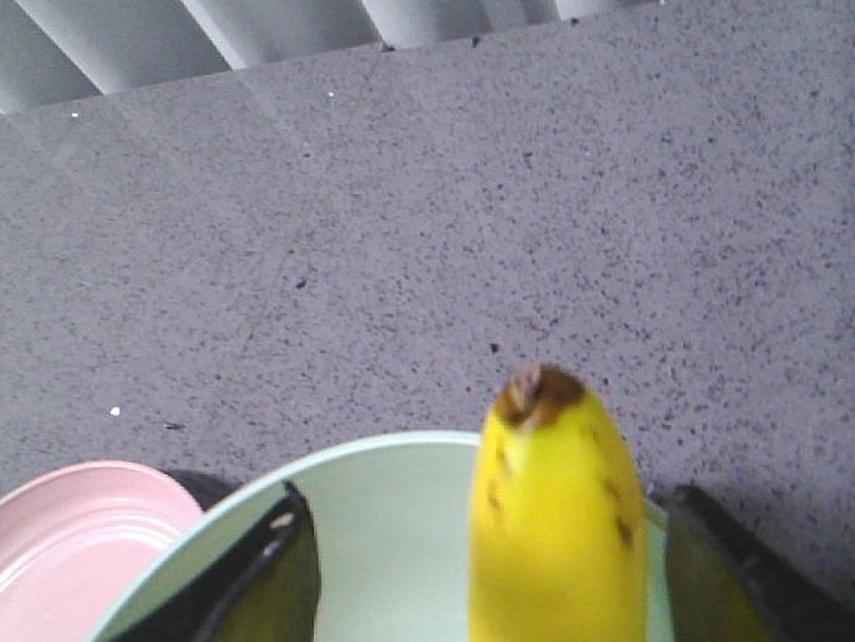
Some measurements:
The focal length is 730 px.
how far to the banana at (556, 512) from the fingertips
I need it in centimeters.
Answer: approx. 1.4 centimeters
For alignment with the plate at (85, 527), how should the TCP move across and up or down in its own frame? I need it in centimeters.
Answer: left: 17.6 centimeters; down: 12.5 centimeters
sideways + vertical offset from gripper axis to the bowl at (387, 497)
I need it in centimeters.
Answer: left: 2.4 centimeters; down: 3.9 centimeters
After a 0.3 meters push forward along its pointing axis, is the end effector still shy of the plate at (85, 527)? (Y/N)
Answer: N
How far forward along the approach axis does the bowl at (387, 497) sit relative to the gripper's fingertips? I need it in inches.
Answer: approx. 3.0 inches
